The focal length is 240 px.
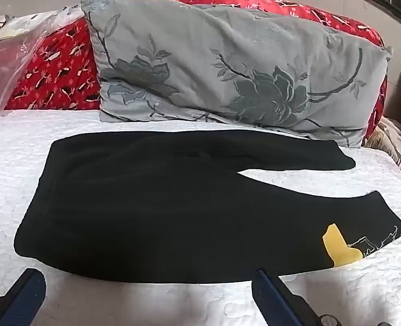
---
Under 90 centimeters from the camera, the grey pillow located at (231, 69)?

Yes.

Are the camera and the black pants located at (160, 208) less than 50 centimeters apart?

Yes.

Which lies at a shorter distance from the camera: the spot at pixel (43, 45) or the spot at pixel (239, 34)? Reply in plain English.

Of the spot at pixel (43, 45) and the spot at pixel (239, 34), nearest the camera position is the spot at pixel (239, 34).

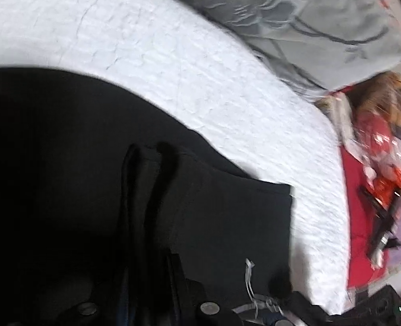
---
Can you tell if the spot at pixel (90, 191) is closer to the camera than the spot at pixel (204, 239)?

Yes.

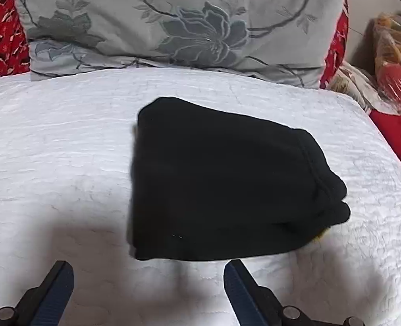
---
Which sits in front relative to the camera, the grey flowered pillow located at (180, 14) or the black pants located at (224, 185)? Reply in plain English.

Depth-wise, of the grey flowered pillow located at (180, 14) and the black pants located at (224, 185), the nearer is the black pants.

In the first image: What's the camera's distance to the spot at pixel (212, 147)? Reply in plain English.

The distance between the lens and the spot at pixel (212, 147) is 36.0 centimeters.

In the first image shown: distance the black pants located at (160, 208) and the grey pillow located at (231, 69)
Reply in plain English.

The distance of the black pants located at (160, 208) from the grey pillow located at (231, 69) is about 30.2 centimeters.

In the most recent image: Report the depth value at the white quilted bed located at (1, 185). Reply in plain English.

The range from the camera to the white quilted bed located at (1, 185) is 19.3 centimeters.

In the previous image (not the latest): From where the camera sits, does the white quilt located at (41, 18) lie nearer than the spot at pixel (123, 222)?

No.

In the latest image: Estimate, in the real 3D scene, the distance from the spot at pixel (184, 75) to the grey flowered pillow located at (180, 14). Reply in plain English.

The straight-line distance between the spot at pixel (184, 75) and the grey flowered pillow located at (180, 14) is 11.4 centimeters.

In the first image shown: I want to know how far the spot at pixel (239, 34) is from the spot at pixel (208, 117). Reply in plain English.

Measured point to point, the spot at pixel (239, 34) and the spot at pixel (208, 117) are 18.9 centimeters apart.

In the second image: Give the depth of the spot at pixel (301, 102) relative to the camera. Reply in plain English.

From the look of it, the spot at pixel (301, 102) is 42.4 centimeters from the camera.

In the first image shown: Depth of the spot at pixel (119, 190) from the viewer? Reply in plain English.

Along the camera's viewing axis, the spot at pixel (119, 190) is 27.2 centimeters out.

